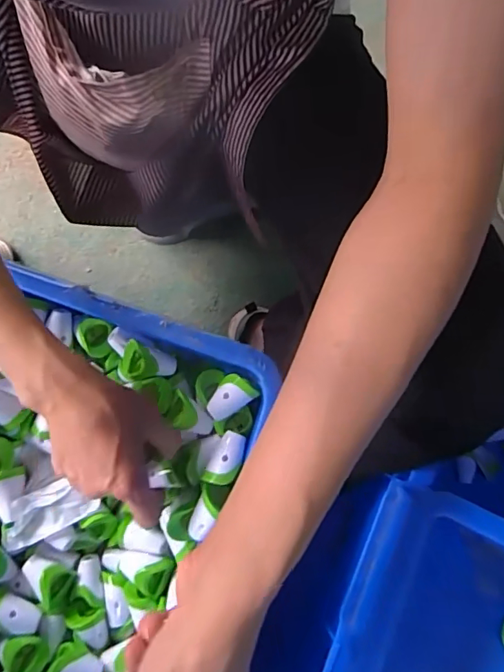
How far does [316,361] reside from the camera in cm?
25.6

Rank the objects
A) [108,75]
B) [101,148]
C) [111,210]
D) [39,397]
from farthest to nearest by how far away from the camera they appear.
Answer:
[111,210] > [101,148] > [108,75] > [39,397]

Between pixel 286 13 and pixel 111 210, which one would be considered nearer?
pixel 286 13

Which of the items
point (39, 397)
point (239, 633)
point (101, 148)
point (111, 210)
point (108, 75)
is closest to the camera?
point (239, 633)

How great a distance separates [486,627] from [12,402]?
16.45 inches

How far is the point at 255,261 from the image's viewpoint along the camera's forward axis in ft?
2.562

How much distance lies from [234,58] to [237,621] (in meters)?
0.396

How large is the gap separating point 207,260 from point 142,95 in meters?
0.413

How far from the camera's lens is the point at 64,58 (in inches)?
14.89

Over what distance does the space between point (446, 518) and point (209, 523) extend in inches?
7.25

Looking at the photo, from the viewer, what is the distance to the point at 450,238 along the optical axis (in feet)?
0.753

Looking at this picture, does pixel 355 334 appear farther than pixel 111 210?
No

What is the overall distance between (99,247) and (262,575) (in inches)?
25.66

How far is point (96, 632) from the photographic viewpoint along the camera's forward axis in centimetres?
46.5

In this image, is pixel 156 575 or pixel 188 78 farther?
pixel 156 575

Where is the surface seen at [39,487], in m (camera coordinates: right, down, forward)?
(-0.193, 0.133, 0.448)

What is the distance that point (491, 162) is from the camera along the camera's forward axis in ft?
0.751

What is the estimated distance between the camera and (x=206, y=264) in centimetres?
77.9

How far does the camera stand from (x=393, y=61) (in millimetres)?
219

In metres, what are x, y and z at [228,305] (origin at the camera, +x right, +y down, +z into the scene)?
(-0.039, -0.056, 0.775)

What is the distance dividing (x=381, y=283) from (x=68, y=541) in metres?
0.383

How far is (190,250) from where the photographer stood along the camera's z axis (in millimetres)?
781

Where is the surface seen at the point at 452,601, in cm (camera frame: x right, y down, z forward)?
(14.7, 19.0, 37.7)
